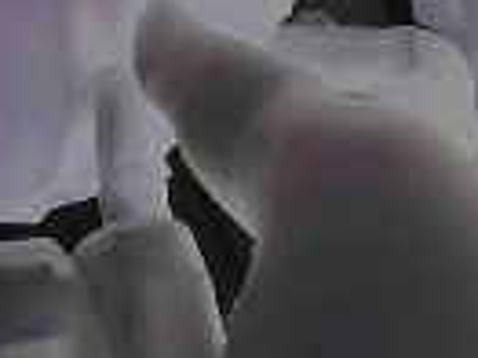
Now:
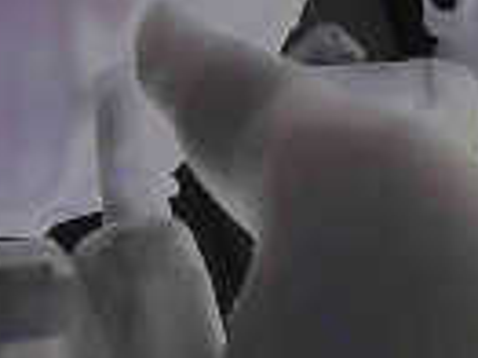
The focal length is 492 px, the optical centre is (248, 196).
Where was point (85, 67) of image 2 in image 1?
[82, 61]
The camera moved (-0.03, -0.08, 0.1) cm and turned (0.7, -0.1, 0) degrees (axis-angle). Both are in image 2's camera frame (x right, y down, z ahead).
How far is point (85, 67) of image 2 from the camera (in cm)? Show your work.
Match in image 1: (82, 61)
Lens distortion: too large to triangulate
Depth ≈ 12.8 cm
